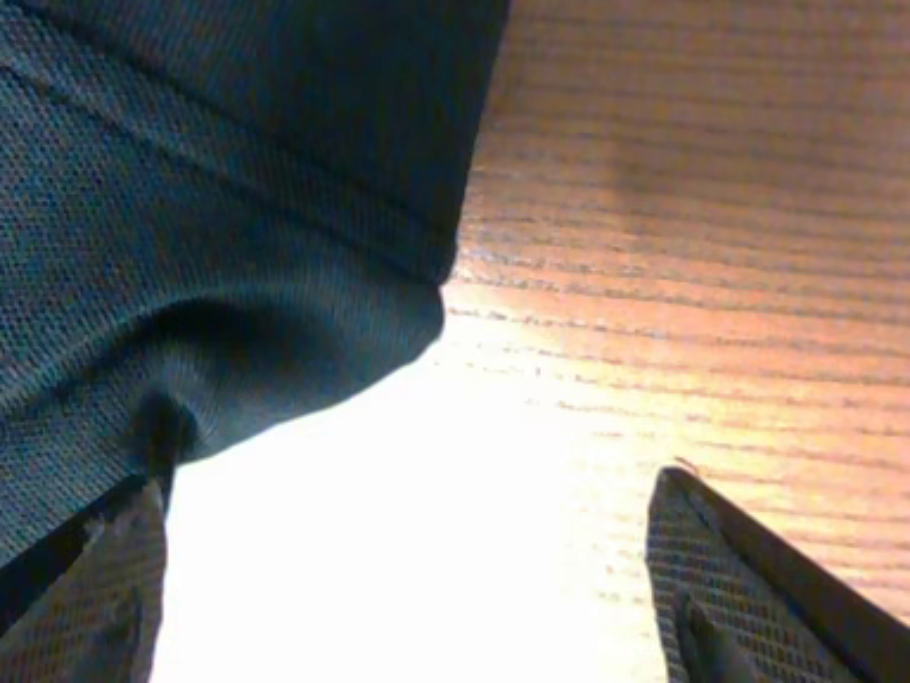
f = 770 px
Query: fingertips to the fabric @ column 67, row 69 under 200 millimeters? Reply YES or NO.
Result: YES.
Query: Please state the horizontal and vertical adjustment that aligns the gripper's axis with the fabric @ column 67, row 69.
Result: 39 millimeters left, 53 millimeters up.
